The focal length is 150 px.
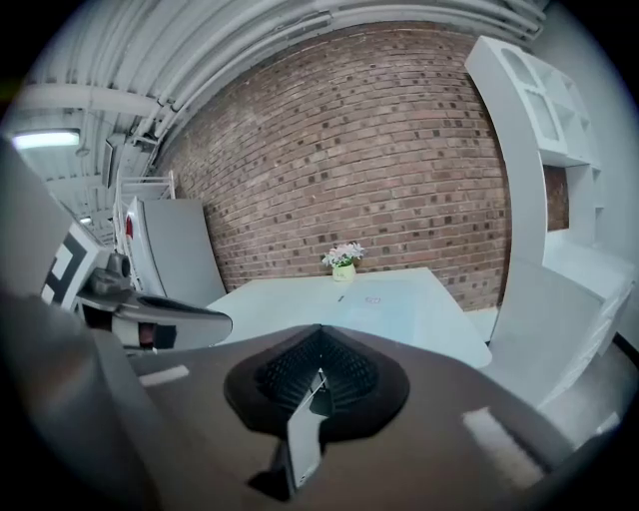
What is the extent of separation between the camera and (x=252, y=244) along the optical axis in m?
1.04

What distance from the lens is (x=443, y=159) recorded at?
57.1 cm

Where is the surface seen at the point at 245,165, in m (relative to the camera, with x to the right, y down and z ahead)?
(-0.538, -0.614, 0.900)

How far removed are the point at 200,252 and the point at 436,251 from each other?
1614mm

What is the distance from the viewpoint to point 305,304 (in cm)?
62.6

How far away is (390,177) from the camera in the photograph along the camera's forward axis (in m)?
0.68

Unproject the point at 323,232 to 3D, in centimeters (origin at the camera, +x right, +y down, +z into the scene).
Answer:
(1.1, -12.0, 86.1)

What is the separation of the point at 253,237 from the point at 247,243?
0.08 meters

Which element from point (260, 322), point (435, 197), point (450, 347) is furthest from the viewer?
point (435, 197)

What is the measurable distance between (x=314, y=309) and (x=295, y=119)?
1052 mm

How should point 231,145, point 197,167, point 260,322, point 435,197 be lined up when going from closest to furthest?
point 260,322 < point 435,197 < point 231,145 < point 197,167

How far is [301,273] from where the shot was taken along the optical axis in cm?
97.8

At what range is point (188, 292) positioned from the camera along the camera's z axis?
86.8 centimetres

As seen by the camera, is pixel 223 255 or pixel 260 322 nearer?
pixel 260 322

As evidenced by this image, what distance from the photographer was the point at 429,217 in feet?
2.20

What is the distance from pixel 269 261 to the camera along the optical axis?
40.71 inches

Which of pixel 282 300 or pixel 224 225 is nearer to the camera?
pixel 282 300

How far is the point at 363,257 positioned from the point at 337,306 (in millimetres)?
440

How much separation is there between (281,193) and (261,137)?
429mm

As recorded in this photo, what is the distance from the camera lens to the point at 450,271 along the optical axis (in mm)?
693

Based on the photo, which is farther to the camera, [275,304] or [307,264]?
[307,264]

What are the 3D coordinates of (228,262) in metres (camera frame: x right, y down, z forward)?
(-0.813, 0.087, 1.181)

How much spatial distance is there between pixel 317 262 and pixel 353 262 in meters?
0.23
